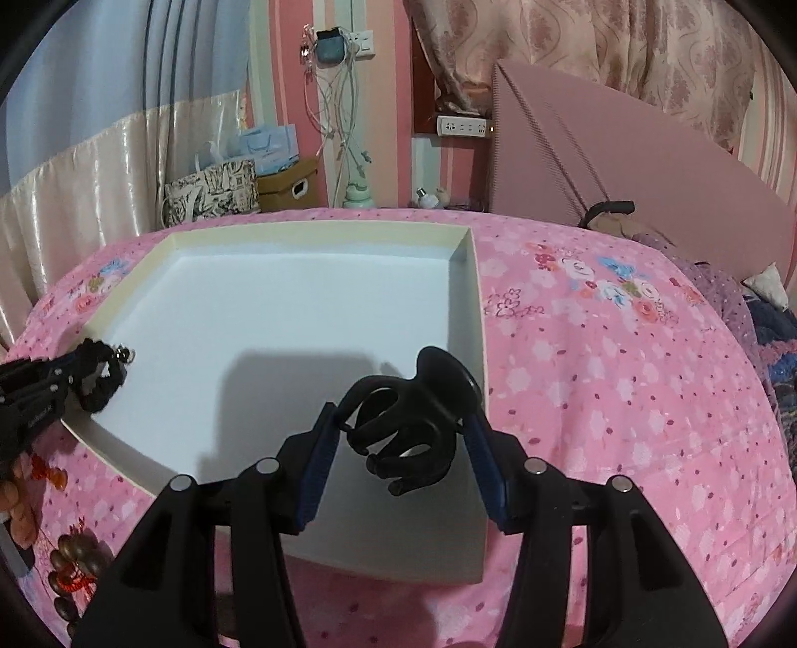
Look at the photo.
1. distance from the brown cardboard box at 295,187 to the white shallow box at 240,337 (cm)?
74.7
